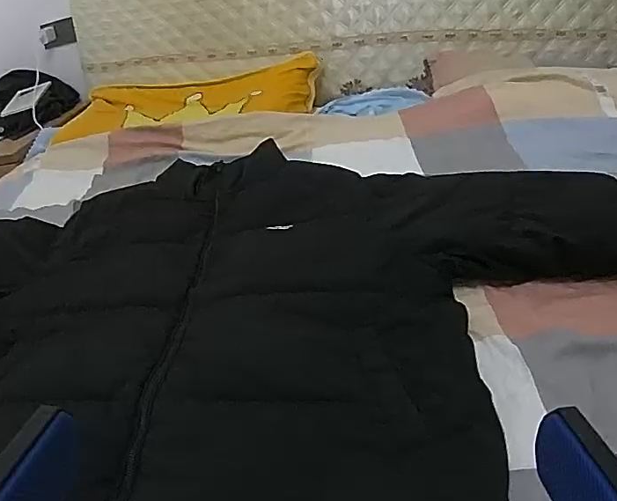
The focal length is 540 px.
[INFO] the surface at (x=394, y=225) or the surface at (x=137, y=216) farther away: surface at (x=137, y=216)
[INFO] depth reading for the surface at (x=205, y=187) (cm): 80
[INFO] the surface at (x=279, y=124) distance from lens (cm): 106
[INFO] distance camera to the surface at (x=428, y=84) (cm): 123
